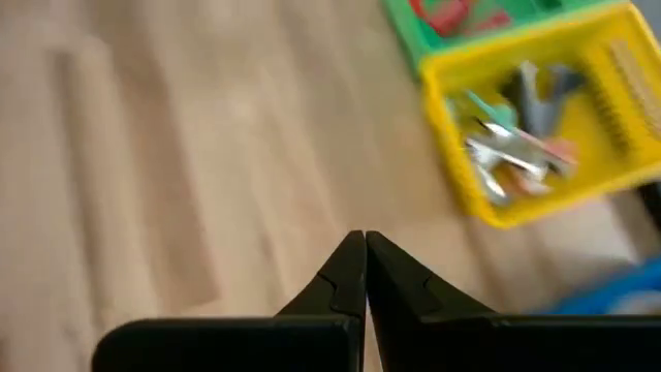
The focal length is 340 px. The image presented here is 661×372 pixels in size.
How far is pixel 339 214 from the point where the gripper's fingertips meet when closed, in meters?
0.139

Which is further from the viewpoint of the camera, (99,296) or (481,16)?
(481,16)

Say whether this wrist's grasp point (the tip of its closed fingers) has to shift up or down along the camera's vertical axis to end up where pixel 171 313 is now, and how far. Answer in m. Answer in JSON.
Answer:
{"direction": "down", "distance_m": 0.071}

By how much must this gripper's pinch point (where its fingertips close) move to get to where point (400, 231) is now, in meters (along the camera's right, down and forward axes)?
(0.036, 0.015, 0.138)

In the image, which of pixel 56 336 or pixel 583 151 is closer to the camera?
pixel 56 336

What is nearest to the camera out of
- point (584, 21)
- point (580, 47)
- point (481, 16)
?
point (584, 21)

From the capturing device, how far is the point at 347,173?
25.4cm

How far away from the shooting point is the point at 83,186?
0.246 metres

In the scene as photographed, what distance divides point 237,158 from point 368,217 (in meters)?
0.109

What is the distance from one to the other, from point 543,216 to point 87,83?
37.1 centimetres

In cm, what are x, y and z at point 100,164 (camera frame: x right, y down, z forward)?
(-17.8, -1.6, 24.9)

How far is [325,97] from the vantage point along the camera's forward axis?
26.4cm

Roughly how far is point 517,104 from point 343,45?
0.143m

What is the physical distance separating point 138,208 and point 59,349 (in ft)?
0.351

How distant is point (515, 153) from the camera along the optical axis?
223 millimetres

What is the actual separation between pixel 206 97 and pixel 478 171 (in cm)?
21.1

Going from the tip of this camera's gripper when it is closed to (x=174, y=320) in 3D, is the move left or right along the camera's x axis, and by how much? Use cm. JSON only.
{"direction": "left", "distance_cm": 2.8}

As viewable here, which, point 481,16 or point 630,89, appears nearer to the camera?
point 630,89

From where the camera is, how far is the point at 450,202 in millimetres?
252

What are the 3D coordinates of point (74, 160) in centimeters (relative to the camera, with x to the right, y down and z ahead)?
(-19.8, -1.9, 24.9)

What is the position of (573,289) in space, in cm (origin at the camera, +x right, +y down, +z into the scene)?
(17.5, 7.7, 24.3)

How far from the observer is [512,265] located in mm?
245

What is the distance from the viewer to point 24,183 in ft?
0.802

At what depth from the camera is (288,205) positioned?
9.77 inches

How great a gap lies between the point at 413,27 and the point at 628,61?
0.146m

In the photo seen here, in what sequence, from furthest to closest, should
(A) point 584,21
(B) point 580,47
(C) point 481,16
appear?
(C) point 481,16, (B) point 580,47, (A) point 584,21

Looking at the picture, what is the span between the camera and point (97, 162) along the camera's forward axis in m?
0.249
